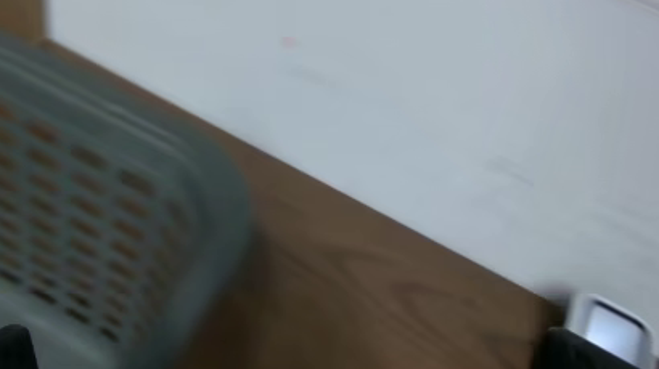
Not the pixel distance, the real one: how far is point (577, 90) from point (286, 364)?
38.9 centimeters

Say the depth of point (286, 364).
51.6 centimeters

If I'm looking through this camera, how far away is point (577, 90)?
52.5 centimeters

